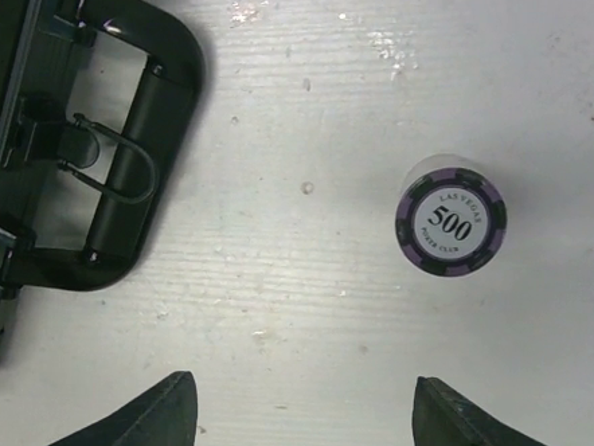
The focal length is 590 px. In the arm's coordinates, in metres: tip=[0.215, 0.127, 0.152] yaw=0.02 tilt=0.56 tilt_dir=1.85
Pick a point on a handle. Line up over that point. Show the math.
Handle: pixel (126, 18)
Spot straight below the gripper: (354, 250)
Offset right in the picture ≈ -0.092 m
Offset up in the picture ≈ 0.102 m
Picture right, in the arm's axes = (cos(yaw), sin(yaw)) = (cos(0.02), sin(0.02)) = (1.000, 0.020)
Picture up, in the arm's axes = (-sin(yaw), cos(yaw)) = (-0.020, 1.000)
Move = offset right · picture right + offset up · picture up = -0.092 · (1.000, 0.020) + 0.102 · (-0.020, 1.000) = (-0.094, 0.100) m
New position = tip + move = (0.215, 0.127) + (-0.094, 0.100) = (0.121, 0.227) m
Distance to move = √((-0.094)² + 0.100²) = 0.137 m
Lined up to begin with (within 0.02 m)? 0.137 ≥ 0.02, so no
